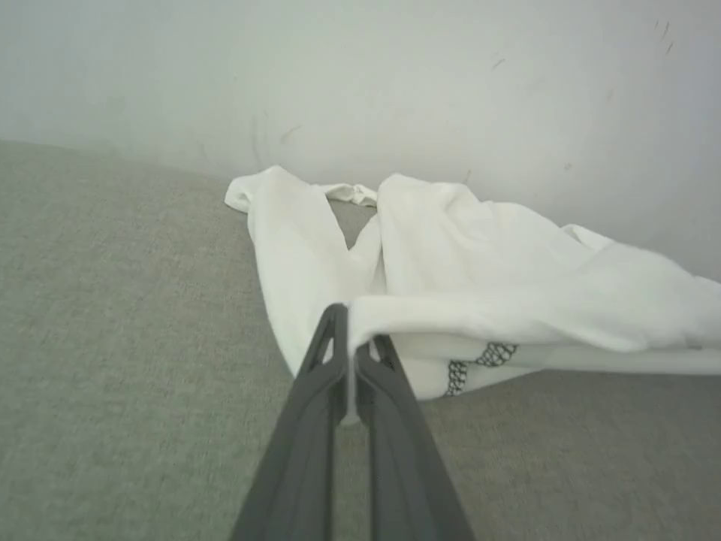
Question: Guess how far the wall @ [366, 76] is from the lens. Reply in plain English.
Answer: In camera coordinates, the wall @ [366, 76] has a depth of 388 mm.

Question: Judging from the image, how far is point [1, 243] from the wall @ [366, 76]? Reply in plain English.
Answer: Measured point to point, point [1, 243] and the wall @ [366, 76] are 340 mm apart.

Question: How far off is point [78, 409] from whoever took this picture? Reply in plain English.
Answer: Along the camera's viewing axis, point [78, 409] is 141 mm out.

